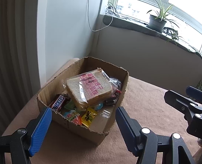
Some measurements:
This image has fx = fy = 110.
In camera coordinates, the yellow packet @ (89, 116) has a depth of 25.9 centimetres.
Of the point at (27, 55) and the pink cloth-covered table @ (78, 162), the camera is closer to the pink cloth-covered table @ (78, 162).
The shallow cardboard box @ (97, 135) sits 18.9 centimetres from the camera.
